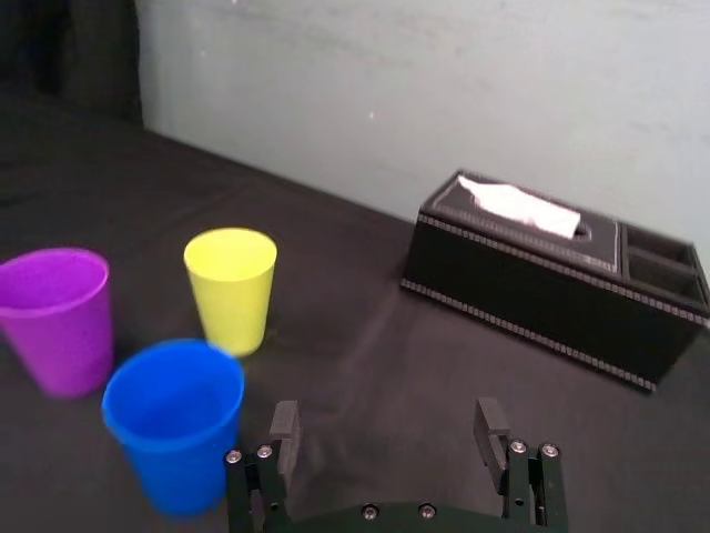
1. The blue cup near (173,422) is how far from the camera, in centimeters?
25.6 centimeters
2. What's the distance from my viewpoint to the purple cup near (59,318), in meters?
0.243 meters
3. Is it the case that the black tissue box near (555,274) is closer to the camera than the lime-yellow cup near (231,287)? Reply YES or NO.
NO
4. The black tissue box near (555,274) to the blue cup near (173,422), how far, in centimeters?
30.3 centimeters
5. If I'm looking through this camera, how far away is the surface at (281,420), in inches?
6.5 inches
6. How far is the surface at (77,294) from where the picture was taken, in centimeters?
29.4 centimeters
